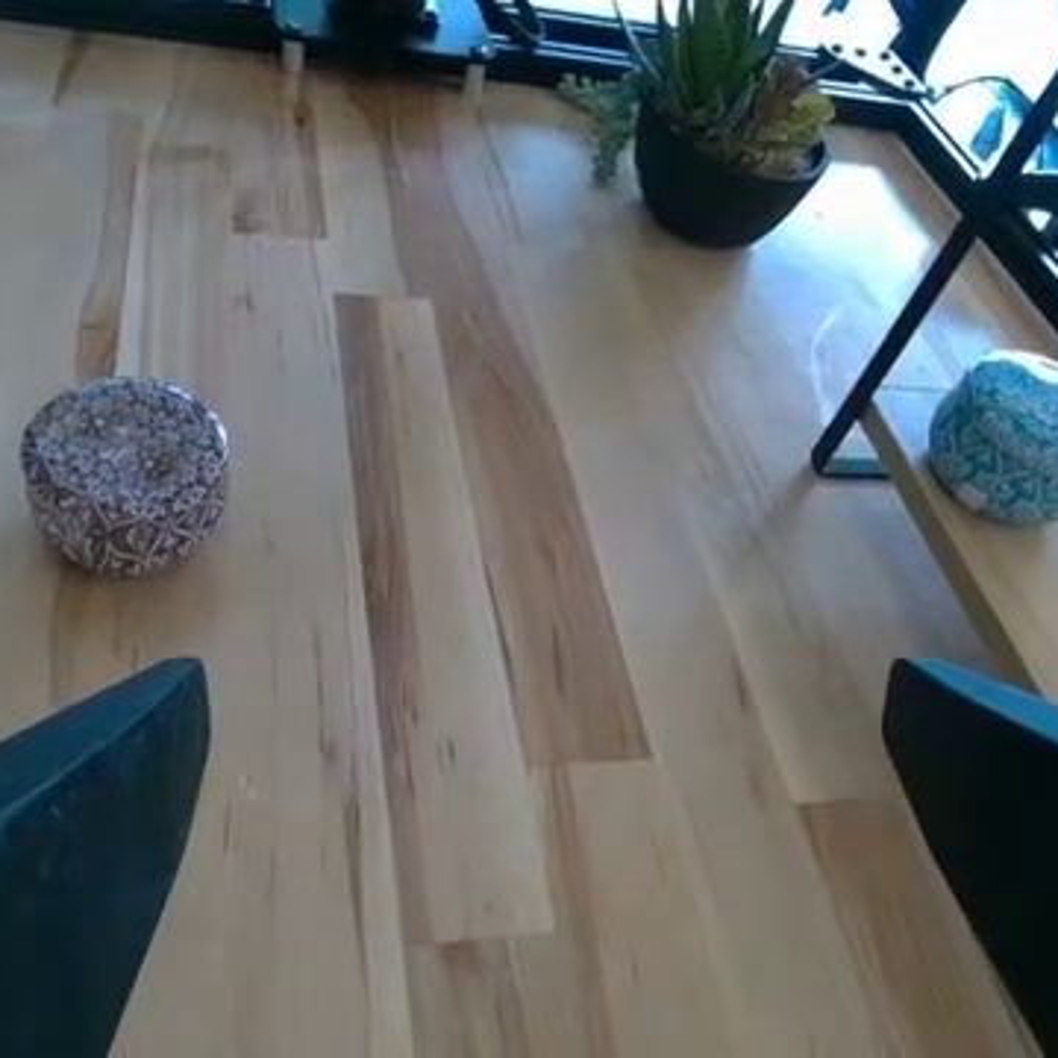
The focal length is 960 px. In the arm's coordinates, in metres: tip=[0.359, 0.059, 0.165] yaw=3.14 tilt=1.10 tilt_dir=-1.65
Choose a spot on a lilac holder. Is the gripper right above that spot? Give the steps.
Lilac holder: pixel (130, 468)
Going straight down, the gripper lands: below the image
Offset right in the image ≈ -0.099 m
Offset up in the image ≈ 0.151 m
Image right, in the arm's axes = (cos(yaw), sin(yaw)) = (cos(3.14), sin(3.14)) = (-1.000, 0.002)
Image up, in the arm's axes = (-sin(yaw), cos(yaw)) = (-0.002, -1.000)
Move = offset right * image right + offset up * image up = -0.099 * (-1.000, 0.002) + 0.151 * (-0.002, -1.000) = (0.099, -0.151) m
Target = tip + move = (0.359, 0.059) + (0.099, -0.151) = (0.458, -0.092) m
Length of the move = sqrt(0.099^2 + (-0.151)^2) = 0.181 m
Lined up (within 0.02 m)? 0.181 >= 0.02, so no
